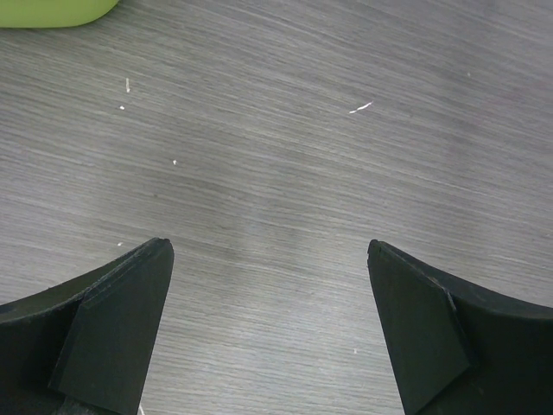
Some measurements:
Question: Is point (169, 111) less than 600 mm away from where the picture was taken?
Answer: yep

Question: What's the z-distance of point (85, 250) from the camera? A rough figure will do.
Answer: roughly 243 mm

Question: What's the distance to point (255, 376) from the camera position? A rough figure will do.
Answer: roughly 261 mm

